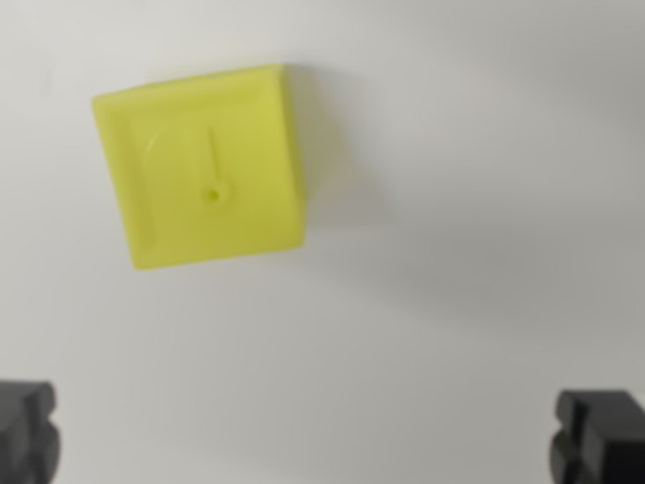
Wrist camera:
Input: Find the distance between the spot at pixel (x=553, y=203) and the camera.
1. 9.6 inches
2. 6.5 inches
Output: 1.
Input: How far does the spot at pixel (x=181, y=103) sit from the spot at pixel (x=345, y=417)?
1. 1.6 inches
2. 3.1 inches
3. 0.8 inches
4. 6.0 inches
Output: 4.
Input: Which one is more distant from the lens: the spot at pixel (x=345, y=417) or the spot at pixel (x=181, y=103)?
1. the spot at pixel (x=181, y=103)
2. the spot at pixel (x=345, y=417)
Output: 2.
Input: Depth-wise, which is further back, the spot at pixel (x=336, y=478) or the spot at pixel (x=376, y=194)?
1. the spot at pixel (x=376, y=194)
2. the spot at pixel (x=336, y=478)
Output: 2.
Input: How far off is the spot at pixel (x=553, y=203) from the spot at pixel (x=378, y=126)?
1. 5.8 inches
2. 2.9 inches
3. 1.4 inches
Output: 2.
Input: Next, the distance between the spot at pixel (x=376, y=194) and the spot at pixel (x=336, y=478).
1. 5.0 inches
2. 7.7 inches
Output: 1.
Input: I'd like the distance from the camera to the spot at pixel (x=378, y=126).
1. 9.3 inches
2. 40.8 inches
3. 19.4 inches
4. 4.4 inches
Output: 1.
